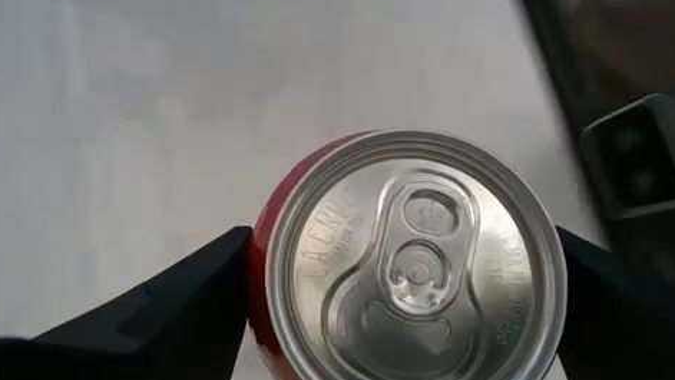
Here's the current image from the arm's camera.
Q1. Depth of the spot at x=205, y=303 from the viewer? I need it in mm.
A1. approx. 79 mm

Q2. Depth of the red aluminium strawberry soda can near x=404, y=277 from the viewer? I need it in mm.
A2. approx. 83 mm

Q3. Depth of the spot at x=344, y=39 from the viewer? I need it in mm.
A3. approx. 222 mm

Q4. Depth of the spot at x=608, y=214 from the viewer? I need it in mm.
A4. approx. 207 mm

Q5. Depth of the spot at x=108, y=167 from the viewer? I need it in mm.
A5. approx. 204 mm

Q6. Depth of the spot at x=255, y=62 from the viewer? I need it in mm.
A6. approx. 217 mm

